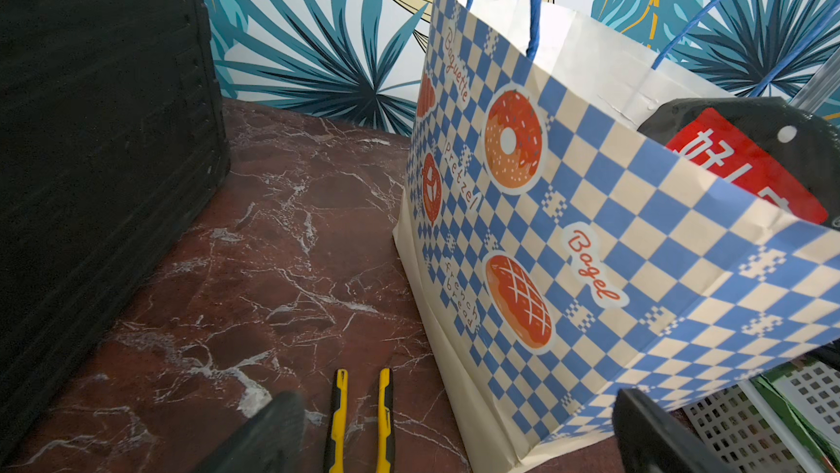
claw tip to the bag at (x=602, y=270) distance:
3 inches
fingertip distance (the red logo at (x=712, y=143)):
9 inches
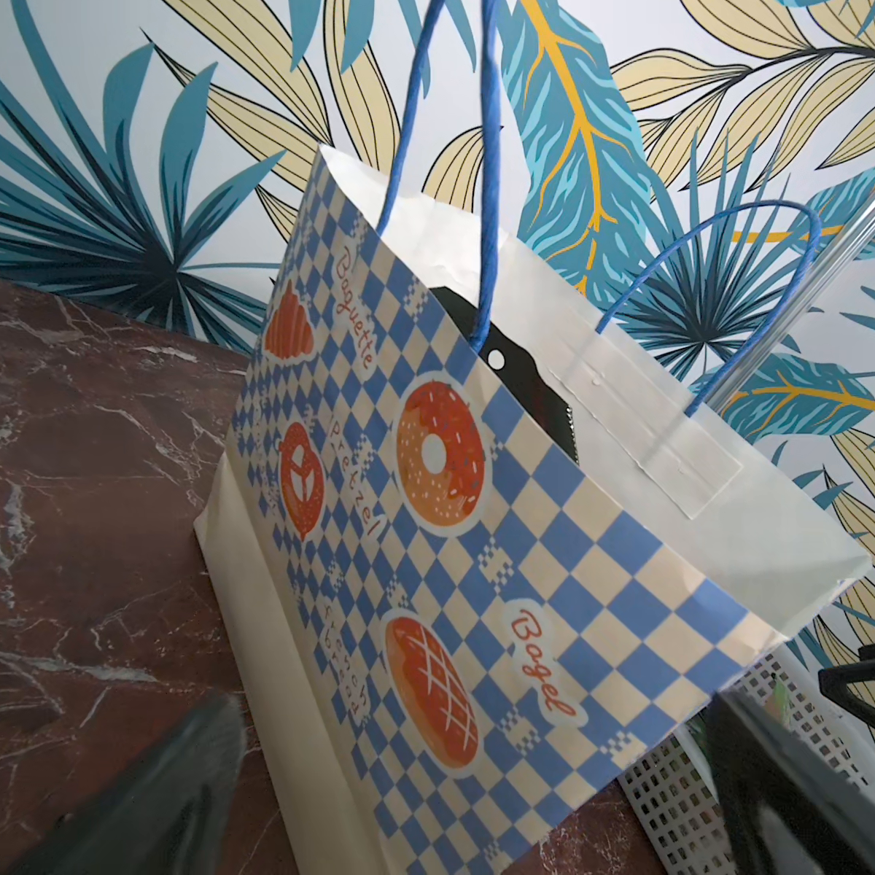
claw tip to the bag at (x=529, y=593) distance:
2 inches
